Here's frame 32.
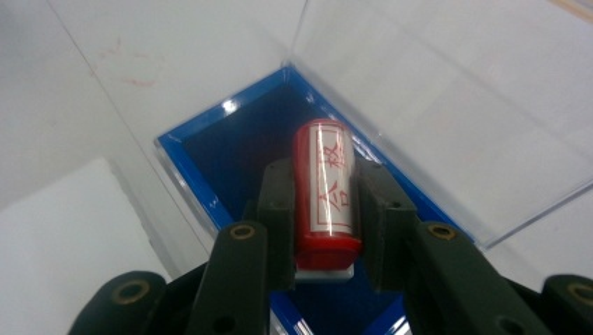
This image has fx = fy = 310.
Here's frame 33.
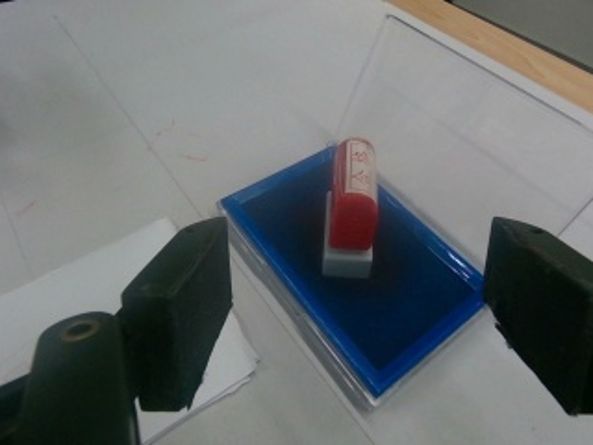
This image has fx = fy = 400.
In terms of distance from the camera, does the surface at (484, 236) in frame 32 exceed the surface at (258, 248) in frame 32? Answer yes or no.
Yes.
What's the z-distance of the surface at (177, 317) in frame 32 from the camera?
60 mm.
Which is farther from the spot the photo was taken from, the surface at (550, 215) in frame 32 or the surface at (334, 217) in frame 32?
The surface at (550, 215) in frame 32.
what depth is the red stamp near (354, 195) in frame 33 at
163 mm.
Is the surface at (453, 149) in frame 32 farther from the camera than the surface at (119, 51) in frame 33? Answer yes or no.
No.
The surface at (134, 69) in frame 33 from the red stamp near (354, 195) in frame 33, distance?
265 mm.
